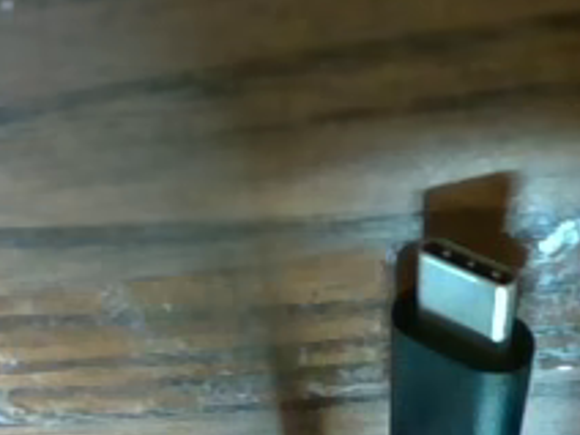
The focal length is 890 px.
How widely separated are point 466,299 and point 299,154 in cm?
1.7

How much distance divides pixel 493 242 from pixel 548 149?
0.033 feet

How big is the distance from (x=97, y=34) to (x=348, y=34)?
0.017m

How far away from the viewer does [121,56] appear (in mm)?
65

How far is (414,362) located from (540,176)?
1.9 cm

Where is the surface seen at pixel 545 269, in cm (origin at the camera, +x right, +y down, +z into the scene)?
(2.1, 0.4, 7.0)

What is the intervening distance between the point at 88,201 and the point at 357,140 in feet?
0.074

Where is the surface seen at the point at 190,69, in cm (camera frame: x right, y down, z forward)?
(-0.6, -1.0, 6.4)

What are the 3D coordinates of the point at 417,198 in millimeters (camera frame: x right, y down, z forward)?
(10, -1, 68)

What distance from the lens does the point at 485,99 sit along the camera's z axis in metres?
0.061

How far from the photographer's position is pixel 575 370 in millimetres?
78

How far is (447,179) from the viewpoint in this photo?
0.066 metres

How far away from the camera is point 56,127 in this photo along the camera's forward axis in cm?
7.0

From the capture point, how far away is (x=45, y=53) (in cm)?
6.6

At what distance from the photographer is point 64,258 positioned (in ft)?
0.262

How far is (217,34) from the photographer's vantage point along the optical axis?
0.062 meters

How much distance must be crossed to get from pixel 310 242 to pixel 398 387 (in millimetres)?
15

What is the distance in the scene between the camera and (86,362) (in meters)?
0.089
